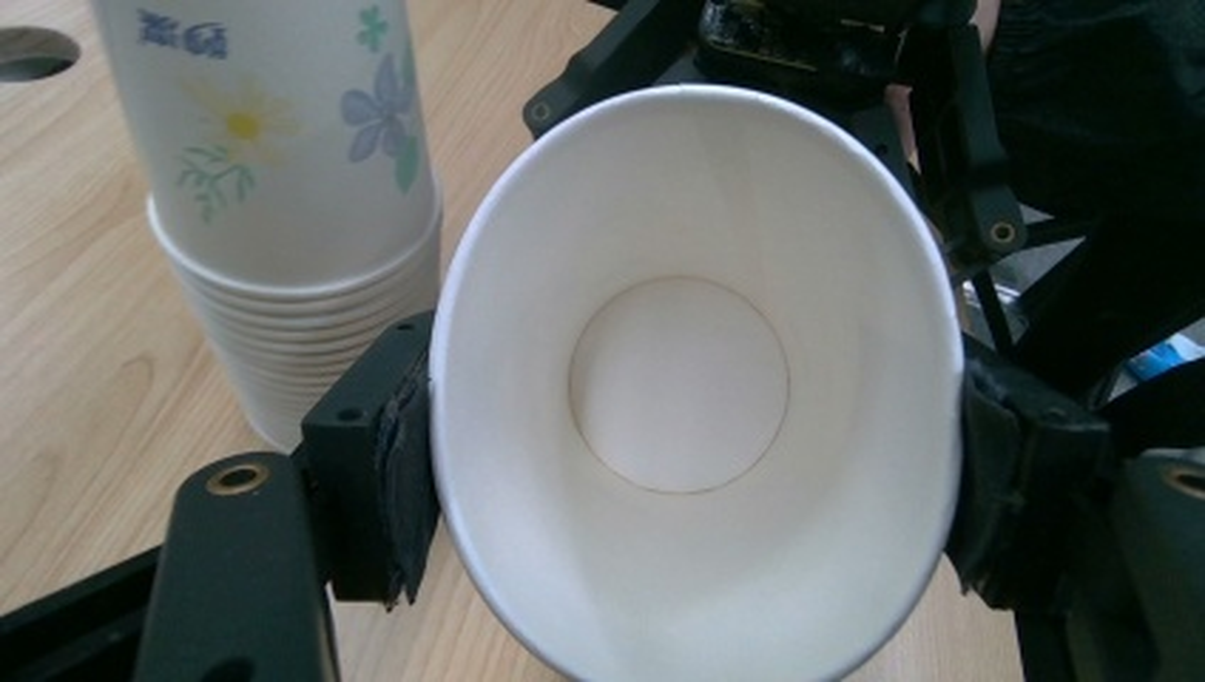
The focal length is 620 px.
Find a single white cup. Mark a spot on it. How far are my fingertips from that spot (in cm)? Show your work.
Where the fingertips would meet: pixel (658, 376), depth ≈ 11.2 cm
Single white cup: pixel (683, 385), depth ≈ 13.0 cm
Ahead = object depth - fingertip depth = 13.0 - 11.2 = 1.8 cm
Right of the fingertips ≈ 0.7 cm
Down from the fingertips ≈ 0.3 cm
Total distance = √(ahead² + right² + down²) = √(1.8² + 0.7² + 0.3²) = 2.0 cm
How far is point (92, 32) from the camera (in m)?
0.33
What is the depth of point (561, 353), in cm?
12.5
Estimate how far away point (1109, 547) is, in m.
0.06
